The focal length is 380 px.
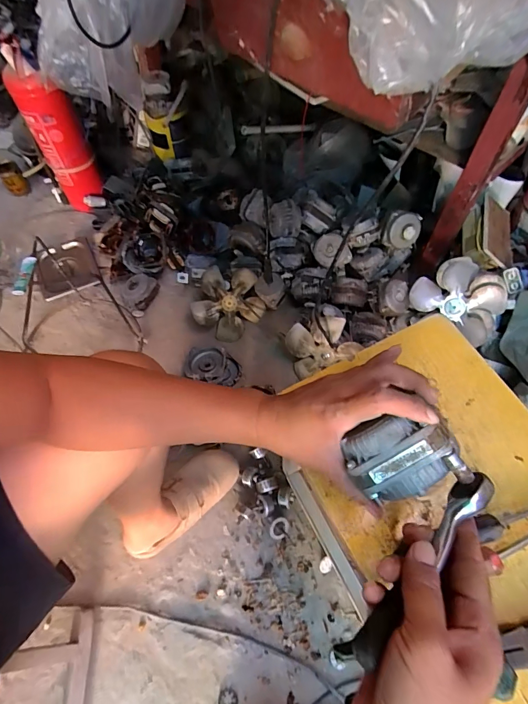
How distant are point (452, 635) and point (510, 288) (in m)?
0.812

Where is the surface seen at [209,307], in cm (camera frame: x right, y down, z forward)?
(-13.3, -10.9, 92.3)

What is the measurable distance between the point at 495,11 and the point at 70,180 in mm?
1077

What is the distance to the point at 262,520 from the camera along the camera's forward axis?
0.746 meters

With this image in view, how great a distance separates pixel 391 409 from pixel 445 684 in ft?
0.493

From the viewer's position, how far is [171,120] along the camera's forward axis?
1132 mm

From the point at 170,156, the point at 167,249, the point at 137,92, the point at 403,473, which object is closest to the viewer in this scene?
the point at 403,473

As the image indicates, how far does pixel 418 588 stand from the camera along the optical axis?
217 mm

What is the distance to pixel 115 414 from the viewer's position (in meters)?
0.325

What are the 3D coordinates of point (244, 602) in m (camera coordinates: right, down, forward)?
(-0.036, 0.453, 0.680)

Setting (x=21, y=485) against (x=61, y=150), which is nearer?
(x=21, y=485)

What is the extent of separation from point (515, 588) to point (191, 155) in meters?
1.327

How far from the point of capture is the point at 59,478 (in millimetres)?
366

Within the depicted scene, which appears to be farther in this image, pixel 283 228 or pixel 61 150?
pixel 61 150

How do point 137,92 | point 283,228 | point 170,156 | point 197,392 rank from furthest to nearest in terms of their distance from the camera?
point 170,156 > point 283,228 > point 137,92 > point 197,392

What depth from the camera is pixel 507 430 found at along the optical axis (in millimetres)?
383

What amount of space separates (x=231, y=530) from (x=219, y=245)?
2.244 ft

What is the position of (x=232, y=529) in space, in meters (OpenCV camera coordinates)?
(-0.061, 0.348, 0.738)

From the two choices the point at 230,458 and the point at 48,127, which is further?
the point at 48,127

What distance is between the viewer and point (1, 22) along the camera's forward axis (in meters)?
1.588

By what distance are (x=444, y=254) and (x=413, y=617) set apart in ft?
2.846

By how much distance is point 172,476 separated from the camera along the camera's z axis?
2.444 ft

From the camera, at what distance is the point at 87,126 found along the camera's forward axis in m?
1.353
